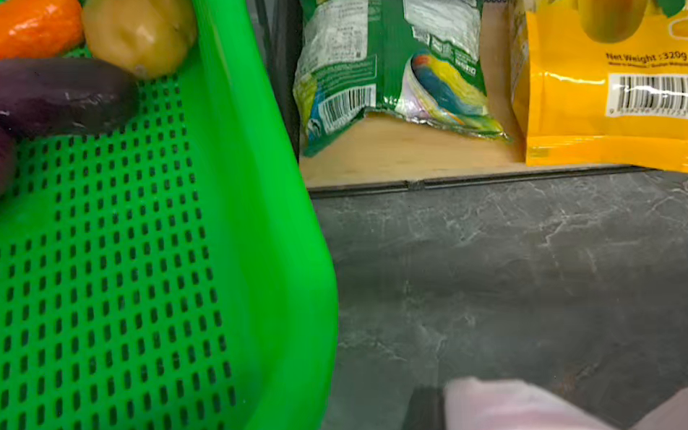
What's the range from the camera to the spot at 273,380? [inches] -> 6.1 in.
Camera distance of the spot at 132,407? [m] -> 0.248 m.
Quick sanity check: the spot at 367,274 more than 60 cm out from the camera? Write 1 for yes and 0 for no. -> 0
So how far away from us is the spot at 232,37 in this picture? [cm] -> 22.0 cm.
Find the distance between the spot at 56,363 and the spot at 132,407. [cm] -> 4.0 cm.
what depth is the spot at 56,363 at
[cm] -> 25.6 cm.
